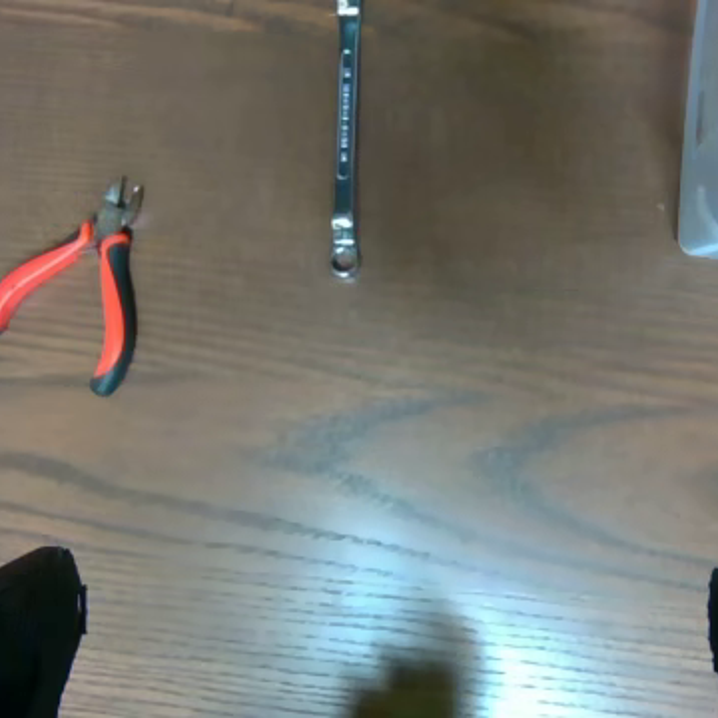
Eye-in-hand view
side offset from the fingertips to the silver wrench seen at [346, 252] (inches) = 1.0 to the left
the pliers seen at [102, 236] left or right of hand = left
remaining gripper advance to the pliers seen at [102, 236] (inches) = 10.1
